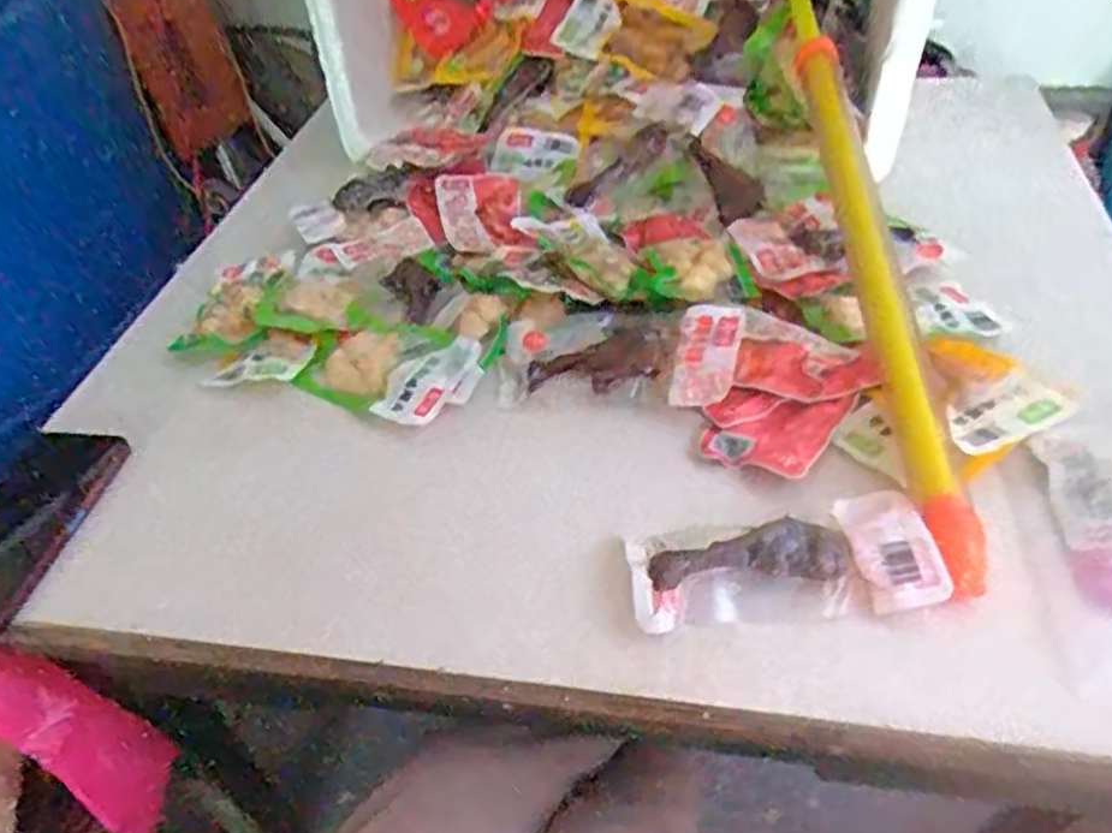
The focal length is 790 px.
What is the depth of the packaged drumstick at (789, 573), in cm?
43.5
